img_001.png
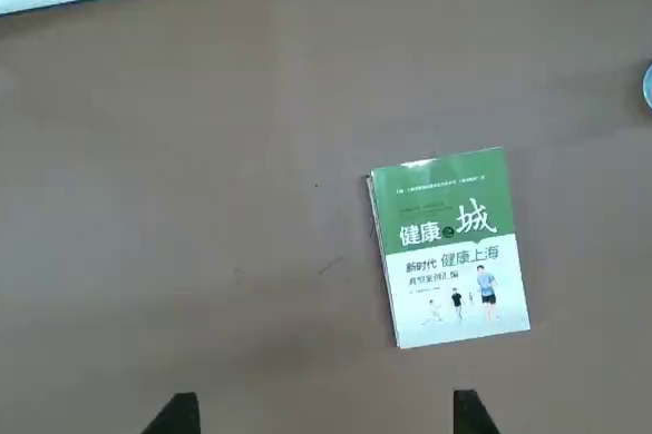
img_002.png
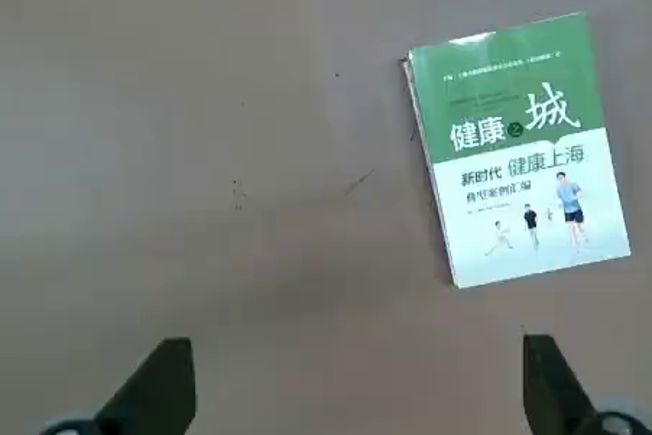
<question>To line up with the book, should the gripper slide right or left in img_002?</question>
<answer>right</answer>
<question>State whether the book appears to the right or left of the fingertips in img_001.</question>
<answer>right</answer>
